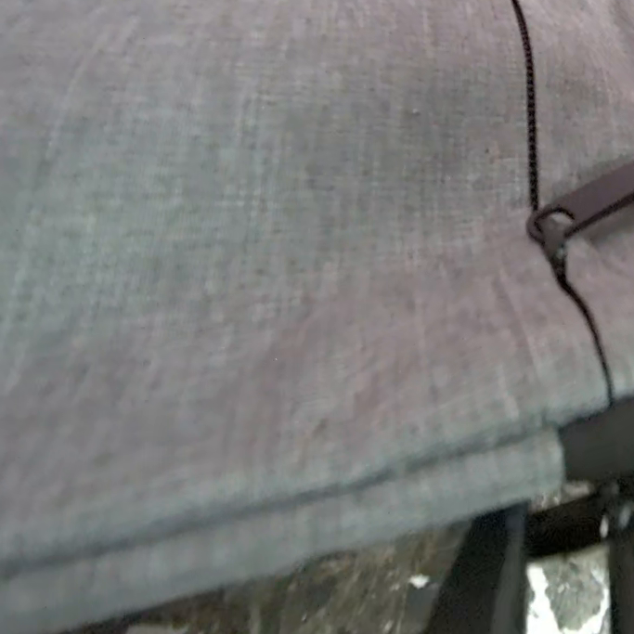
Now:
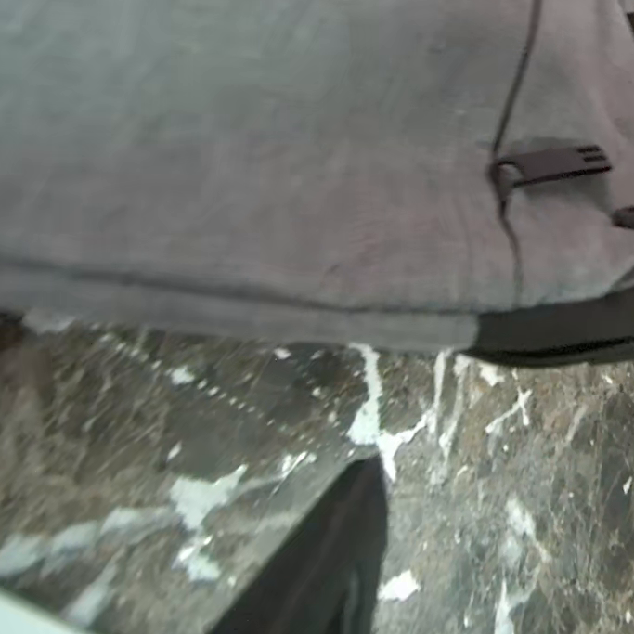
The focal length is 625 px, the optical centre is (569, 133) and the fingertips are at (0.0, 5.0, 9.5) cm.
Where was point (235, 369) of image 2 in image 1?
[371, 623]
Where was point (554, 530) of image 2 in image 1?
out of view
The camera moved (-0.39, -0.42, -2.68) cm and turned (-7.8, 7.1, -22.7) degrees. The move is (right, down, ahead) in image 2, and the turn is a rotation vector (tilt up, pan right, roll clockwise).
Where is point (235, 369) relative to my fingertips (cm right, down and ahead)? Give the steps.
In image 1: (371, 623)
Lens distortion: small, but non-square pixels can throw off triangulation
Depth ≈ 16.9 cm
Right of the camera ≈ -9.0 cm
Down from the camera ≈ 6.0 cm
Offset = (right, down, depth) − fingertips = (-9.0, 6.0, 16.9) − (0.0, 5.0, 9.5) = (-9.0, 1.0, 7.4) cm
Between the fingers? no
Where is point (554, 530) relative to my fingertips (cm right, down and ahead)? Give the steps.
In image 1: out of view, so can't triangulate
Depth ≈ 23.2 cm
Right of the camera ≈ -0.5 cm
Down from the camera ≈ 13.8 cm
Offset = (right, down, depth) − fingertips = (-0.5, 13.8, 23.2) − (0.0, 5.0, 9.5) = (-0.5, 8.8, 13.7) cm
Between the fingers? no
